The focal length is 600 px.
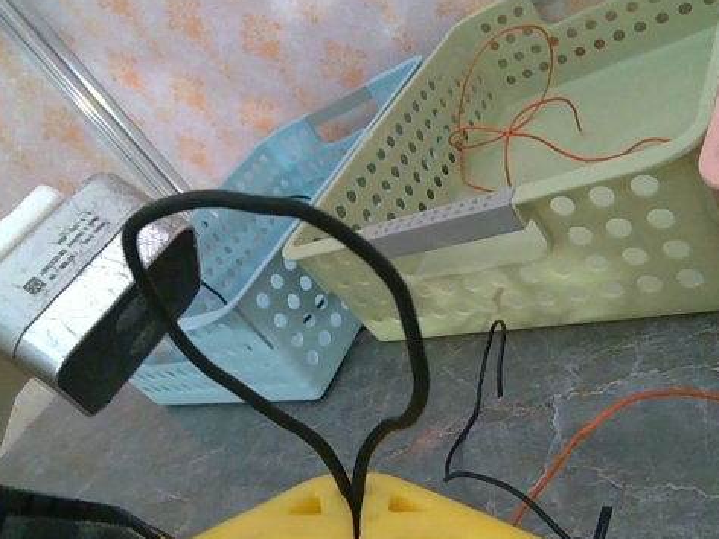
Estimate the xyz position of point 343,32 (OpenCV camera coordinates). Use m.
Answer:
(-0.015, -0.218, 0.550)

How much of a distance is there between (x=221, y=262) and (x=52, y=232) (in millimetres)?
427

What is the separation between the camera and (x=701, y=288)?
0.22m

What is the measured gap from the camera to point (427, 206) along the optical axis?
410mm

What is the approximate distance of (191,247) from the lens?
128 millimetres

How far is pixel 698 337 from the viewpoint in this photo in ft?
0.74

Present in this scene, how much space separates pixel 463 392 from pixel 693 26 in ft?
1.01

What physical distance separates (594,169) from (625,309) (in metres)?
0.08

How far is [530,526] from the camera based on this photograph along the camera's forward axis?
20.9 centimetres

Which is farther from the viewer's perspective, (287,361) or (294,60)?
(294,60)

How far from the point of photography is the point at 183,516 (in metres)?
0.34

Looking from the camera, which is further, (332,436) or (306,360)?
(306,360)

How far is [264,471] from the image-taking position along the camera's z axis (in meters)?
0.33

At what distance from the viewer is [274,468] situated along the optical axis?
322 mm

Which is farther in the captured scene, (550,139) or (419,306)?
(550,139)

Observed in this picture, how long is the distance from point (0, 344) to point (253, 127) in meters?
0.61

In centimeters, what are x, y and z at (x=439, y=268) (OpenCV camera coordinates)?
(3.6, 0.0, 27.2)
